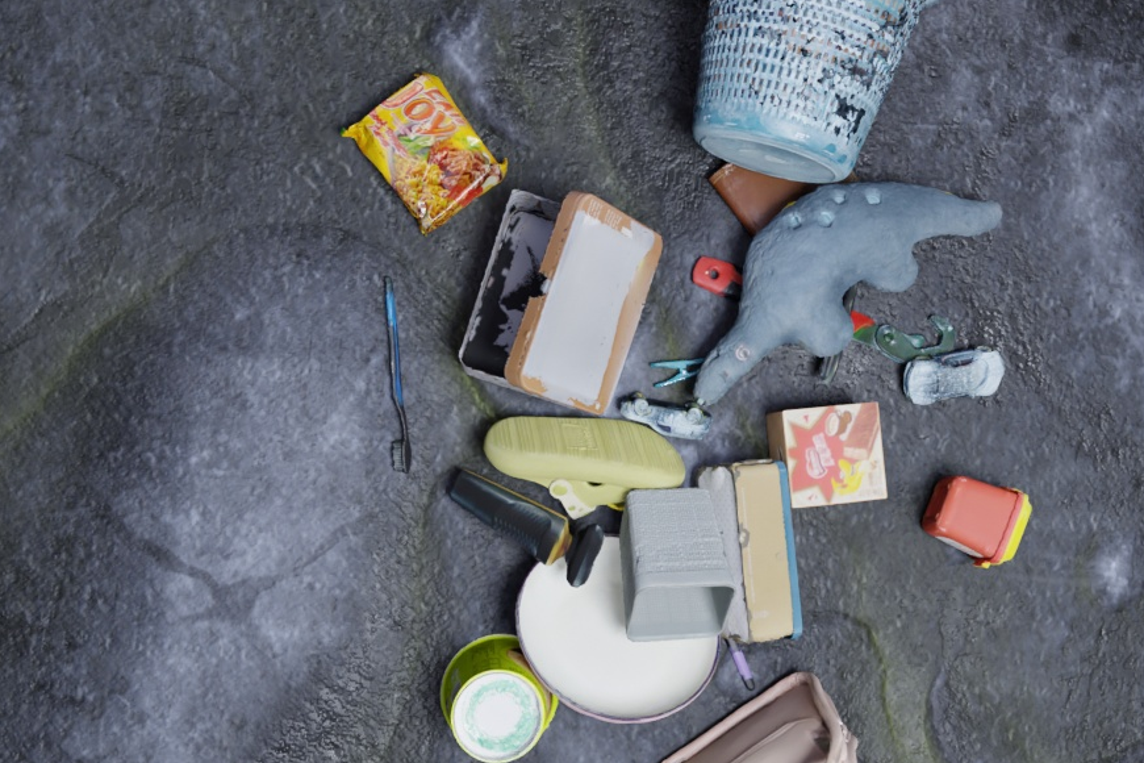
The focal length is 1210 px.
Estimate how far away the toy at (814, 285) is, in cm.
114.8
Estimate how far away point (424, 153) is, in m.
1.12
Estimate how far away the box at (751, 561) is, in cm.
113.7
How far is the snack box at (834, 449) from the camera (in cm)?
116.0
